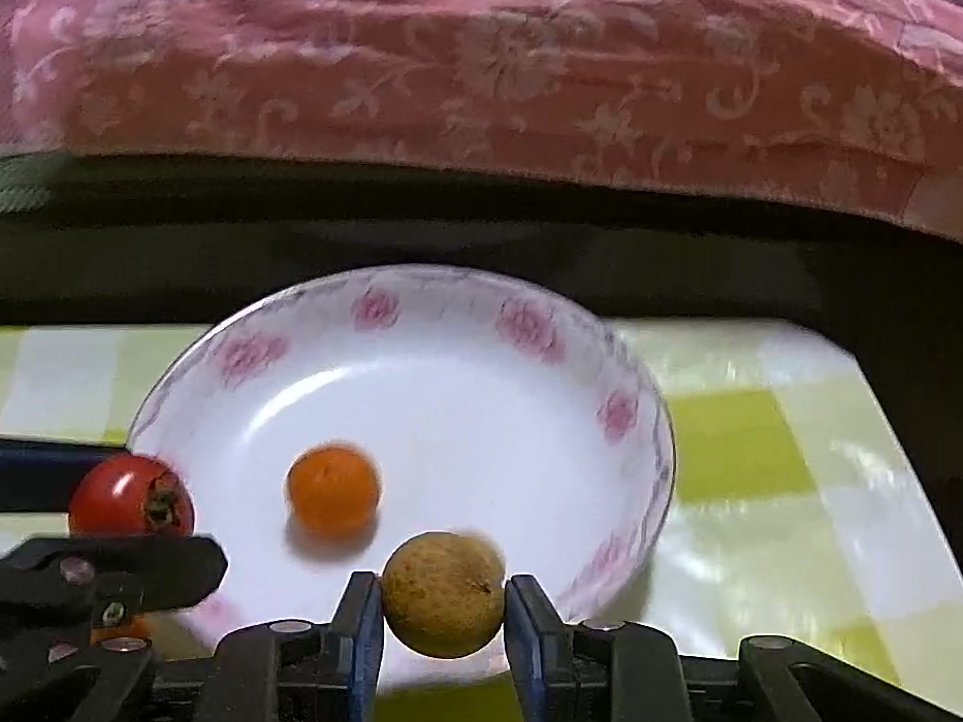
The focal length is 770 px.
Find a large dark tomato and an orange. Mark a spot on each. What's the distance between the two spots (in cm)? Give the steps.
Large dark tomato: at (129, 492), depth ≈ 16.2 cm
Orange: at (329, 483), depth ≈ 23.8 cm
Gap across the image ≈ 3.5 cm
Depth gap = 23.8 - 16.2 = 7.6 cm
Total distance = √(gap across the image² + depth gap²) = √(3.5² + 7.6²) = 8.4 cm
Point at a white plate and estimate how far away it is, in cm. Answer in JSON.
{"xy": [502, 413], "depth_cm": 28.6}
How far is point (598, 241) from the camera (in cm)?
30.7
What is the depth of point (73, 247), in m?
0.32
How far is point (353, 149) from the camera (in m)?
0.30
